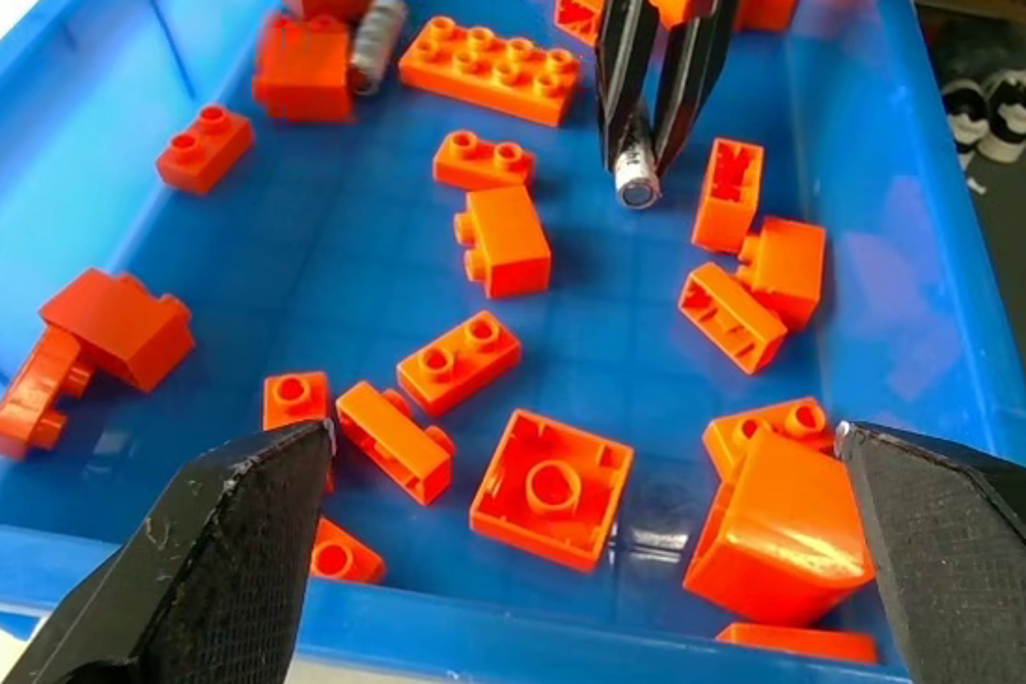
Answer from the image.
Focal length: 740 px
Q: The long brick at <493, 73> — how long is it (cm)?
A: approx. 6.0 cm
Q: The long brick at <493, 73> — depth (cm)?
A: approx. 25.5 cm
